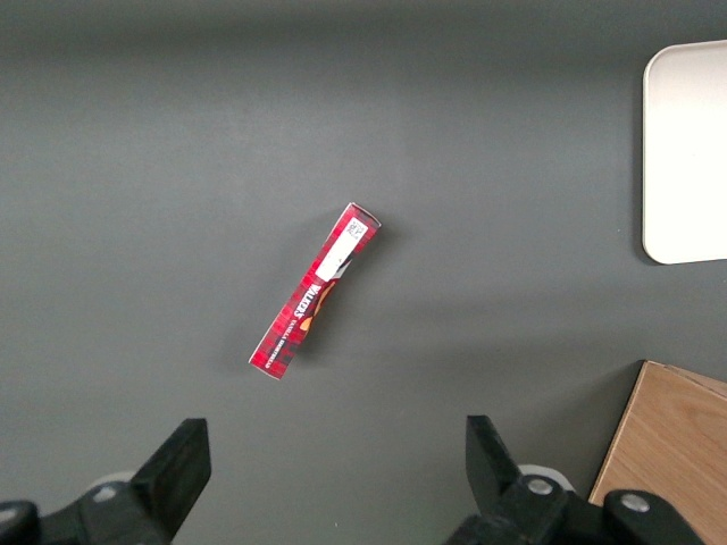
Could you estimate how far the point at x=38, y=75 is from the camera? Reply in plain English. Approximately 52.3 cm.
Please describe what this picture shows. A narrow red plaid box lies on a plain grey surface, with part of a white tray-like object and a wooden block at the right and black gripper fingers at the bottom.
Estimate depth: the spot at x=669, y=455. Reply in plain English. 50.6 cm from the camera.
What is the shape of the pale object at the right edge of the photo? Rectangular with rounded corners.
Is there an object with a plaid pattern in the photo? Yes, there is.
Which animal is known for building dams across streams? The beaver is known for building dams across streams.
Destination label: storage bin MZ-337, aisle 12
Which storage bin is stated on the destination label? The stated storage bin is MZ-337.
what depth is the tray at x=684, y=153 at
Reply in plain English. The camera is 55.0 cm from the tray at x=684, y=153.
